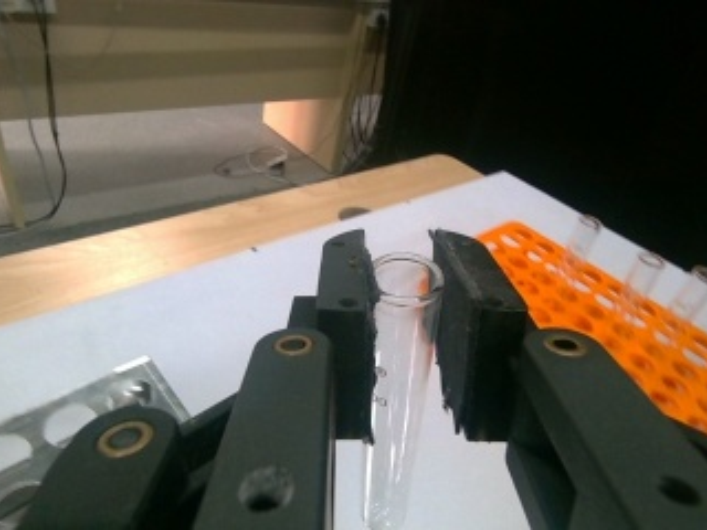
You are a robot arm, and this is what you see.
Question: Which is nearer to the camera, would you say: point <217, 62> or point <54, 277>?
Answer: Point <54, 277>

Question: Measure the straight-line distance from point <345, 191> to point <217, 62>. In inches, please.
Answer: Roughly 46.5in

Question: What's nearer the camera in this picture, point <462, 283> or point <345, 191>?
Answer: Point <462, 283>

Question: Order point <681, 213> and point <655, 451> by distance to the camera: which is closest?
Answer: Point <655, 451>

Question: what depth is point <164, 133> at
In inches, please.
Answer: Roughly 82.2in

